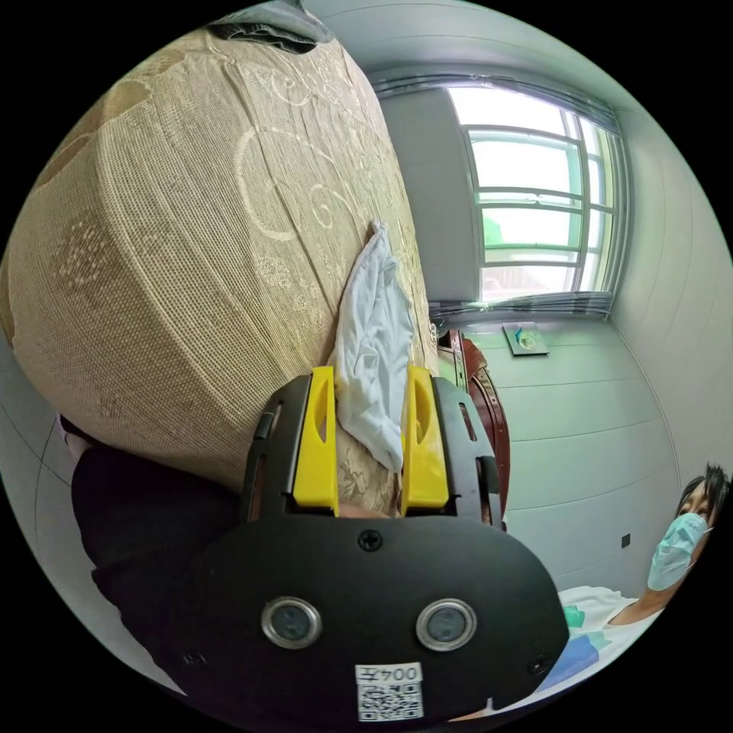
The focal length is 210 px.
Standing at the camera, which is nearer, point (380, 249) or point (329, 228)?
point (329, 228)

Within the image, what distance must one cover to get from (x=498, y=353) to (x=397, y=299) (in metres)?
2.059

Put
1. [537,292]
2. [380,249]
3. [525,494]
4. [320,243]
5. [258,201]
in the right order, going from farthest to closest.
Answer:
[537,292] > [525,494] > [380,249] > [320,243] > [258,201]

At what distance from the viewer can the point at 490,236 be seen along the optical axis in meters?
1.750

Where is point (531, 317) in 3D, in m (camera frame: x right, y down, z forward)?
(1.906, -0.673, 2.089)

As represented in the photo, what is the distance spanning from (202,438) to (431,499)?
10.8 centimetres

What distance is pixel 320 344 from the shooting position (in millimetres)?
178

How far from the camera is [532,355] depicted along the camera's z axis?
6.072ft

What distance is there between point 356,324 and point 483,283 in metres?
2.578

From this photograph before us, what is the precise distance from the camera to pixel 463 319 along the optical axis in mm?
2341

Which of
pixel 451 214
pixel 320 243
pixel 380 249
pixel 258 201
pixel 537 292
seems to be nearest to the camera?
pixel 258 201

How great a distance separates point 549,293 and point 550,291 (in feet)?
0.525

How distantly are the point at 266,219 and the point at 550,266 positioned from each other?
2.881 m

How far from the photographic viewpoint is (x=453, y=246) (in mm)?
1839

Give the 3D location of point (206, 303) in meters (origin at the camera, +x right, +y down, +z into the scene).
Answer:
(-0.075, -0.032, 0.079)

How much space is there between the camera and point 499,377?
1824 mm

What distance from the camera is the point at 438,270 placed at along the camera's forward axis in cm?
207.0

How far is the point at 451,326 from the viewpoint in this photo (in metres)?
2.394

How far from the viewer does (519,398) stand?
1624mm

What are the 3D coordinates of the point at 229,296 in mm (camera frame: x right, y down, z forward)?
(-70, -38, 90)

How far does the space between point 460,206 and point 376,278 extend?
2055 mm

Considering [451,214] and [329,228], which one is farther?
[451,214]

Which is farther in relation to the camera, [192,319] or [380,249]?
[380,249]
